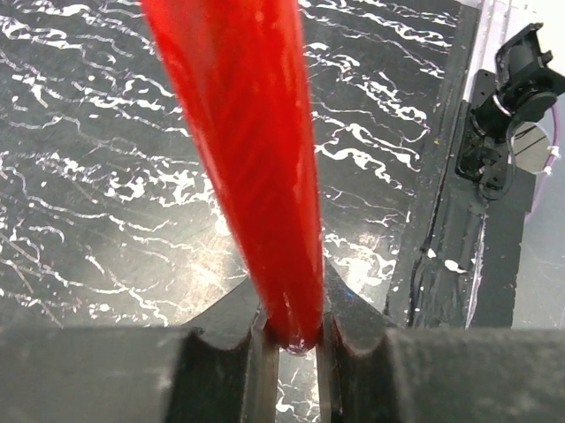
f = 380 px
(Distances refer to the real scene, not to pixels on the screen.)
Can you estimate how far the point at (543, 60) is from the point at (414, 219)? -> 23 centimetres
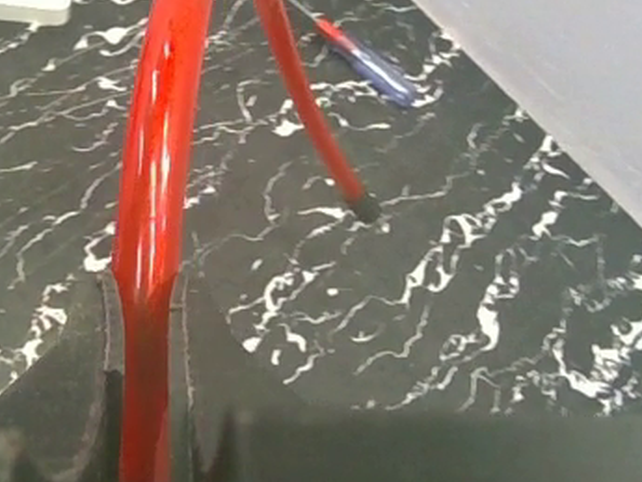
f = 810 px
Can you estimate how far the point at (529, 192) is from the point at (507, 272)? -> 8 centimetres
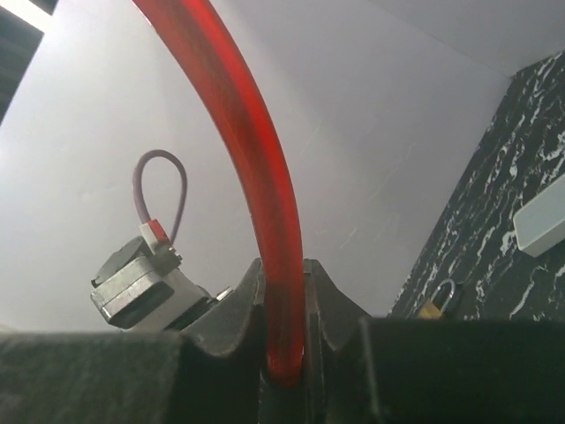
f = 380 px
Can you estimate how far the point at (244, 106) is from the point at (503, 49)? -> 84 centimetres
